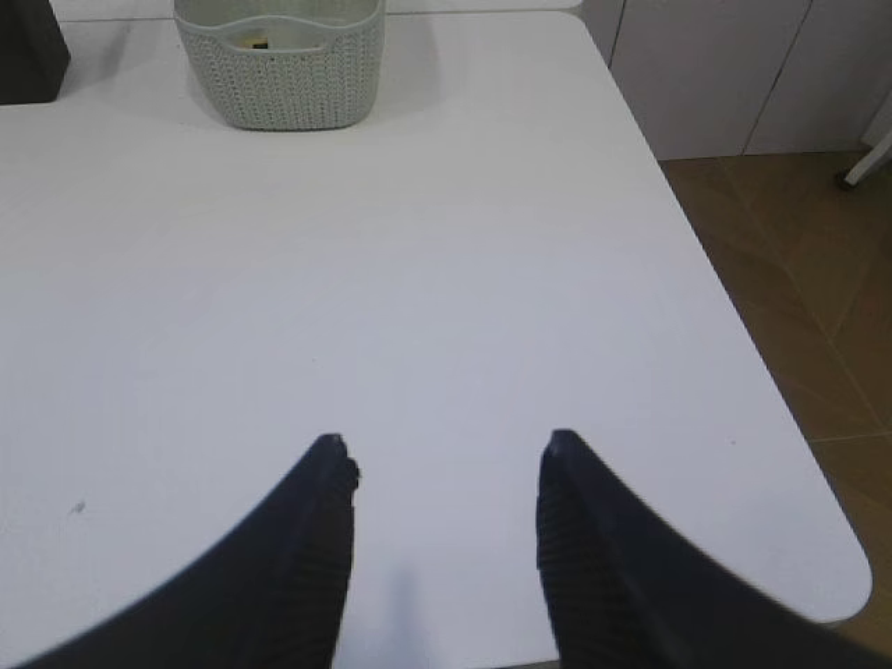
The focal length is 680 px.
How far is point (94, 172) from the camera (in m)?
0.507
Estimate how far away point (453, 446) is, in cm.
37.3
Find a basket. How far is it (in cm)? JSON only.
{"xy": [283, 68], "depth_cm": 49.8}
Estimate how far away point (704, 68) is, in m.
1.566
